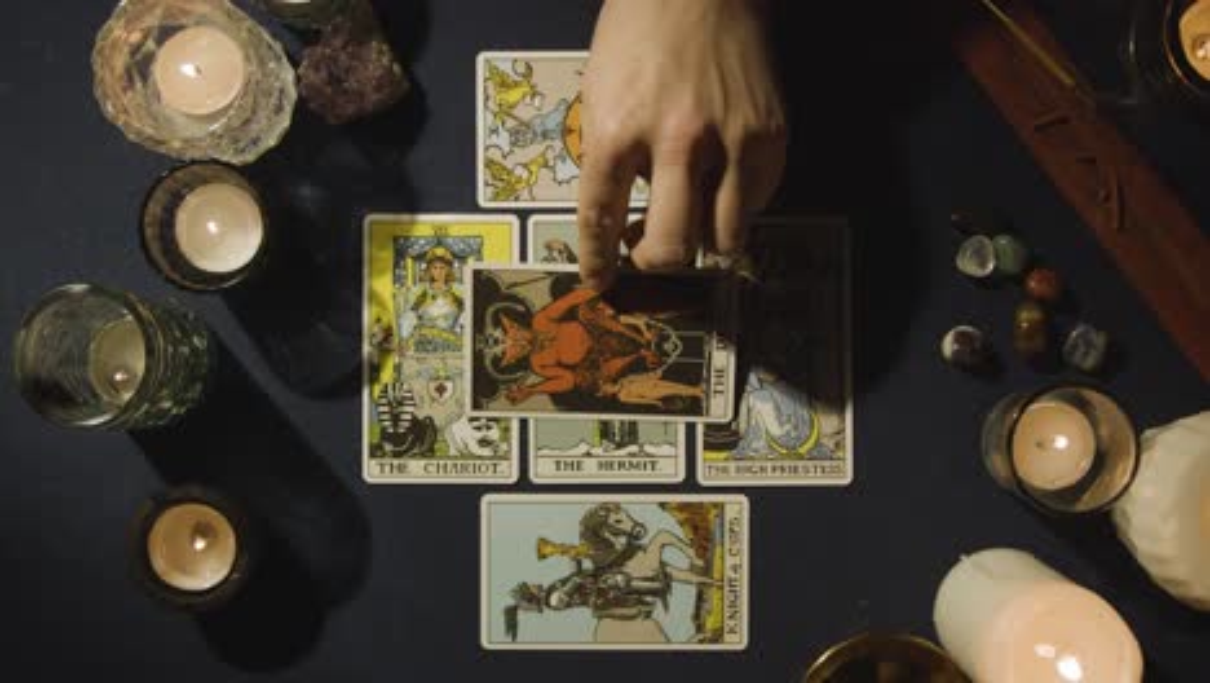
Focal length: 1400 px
What's the tarot card at [601, 345]'s width?
=> About 6.6 centimeters.
Can u tell how long the tarot card at [601, 345] is
=> About 11.9 centimeters.
Tell me the distance from the viewpoint to the tarot card at [601, 345].
=> About 63.2 centimeters.
